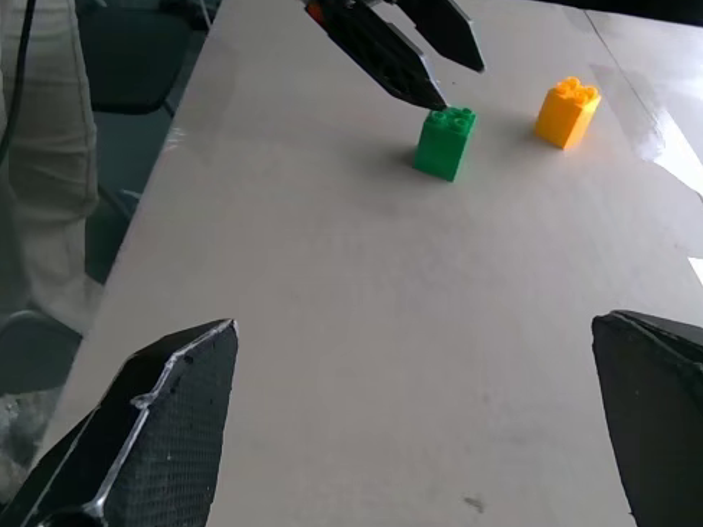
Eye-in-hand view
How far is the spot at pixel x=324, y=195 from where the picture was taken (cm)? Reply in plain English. It's about 36 centimetres away.
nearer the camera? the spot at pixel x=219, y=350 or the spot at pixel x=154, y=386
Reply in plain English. The spot at pixel x=154, y=386 is closest.
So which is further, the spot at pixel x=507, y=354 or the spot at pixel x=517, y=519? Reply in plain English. The spot at pixel x=507, y=354 lies farther out.
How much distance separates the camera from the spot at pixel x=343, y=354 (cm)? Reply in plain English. About 28 centimetres.
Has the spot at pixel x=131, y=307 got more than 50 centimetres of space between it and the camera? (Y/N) N
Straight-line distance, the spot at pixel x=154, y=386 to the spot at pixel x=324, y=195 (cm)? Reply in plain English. 30 centimetres or so.
